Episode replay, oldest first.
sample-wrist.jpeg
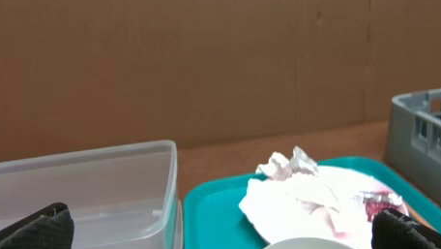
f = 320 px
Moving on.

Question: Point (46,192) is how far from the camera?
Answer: 43.8 cm

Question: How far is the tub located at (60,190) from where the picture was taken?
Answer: 43.9 cm

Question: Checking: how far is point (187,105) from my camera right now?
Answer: 62.2 cm

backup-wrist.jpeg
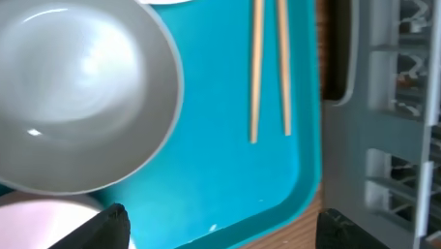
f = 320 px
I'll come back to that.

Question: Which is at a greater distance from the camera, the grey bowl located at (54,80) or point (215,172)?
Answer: point (215,172)

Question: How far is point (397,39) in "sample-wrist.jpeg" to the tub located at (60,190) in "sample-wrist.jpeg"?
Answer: 63.5 cm

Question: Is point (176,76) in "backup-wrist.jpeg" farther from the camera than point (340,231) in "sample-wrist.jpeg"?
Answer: no

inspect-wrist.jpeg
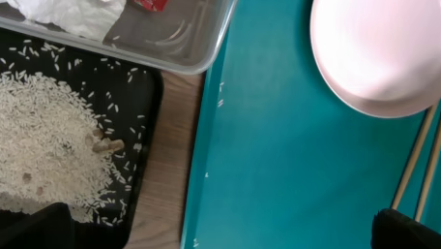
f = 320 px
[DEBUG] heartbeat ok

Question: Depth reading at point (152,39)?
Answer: 30.0 cm

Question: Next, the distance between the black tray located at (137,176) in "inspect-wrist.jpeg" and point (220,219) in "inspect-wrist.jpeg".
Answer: 10.0 cm

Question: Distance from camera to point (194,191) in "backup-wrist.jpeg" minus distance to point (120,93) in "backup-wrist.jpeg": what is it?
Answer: 5.0 cm

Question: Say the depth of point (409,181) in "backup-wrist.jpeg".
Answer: 25.1 cm

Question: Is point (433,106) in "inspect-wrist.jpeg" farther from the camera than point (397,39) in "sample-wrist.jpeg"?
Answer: no

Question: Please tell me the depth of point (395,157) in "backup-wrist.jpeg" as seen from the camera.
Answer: 26.3 cm

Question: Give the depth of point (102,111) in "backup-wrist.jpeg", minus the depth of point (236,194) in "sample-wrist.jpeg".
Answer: -25.5 cm

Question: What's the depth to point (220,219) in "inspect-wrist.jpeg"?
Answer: 34.3 cm

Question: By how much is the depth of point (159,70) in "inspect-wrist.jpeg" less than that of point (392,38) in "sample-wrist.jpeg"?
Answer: 28.1 cm

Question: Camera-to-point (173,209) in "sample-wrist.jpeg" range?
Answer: 33.8 cm

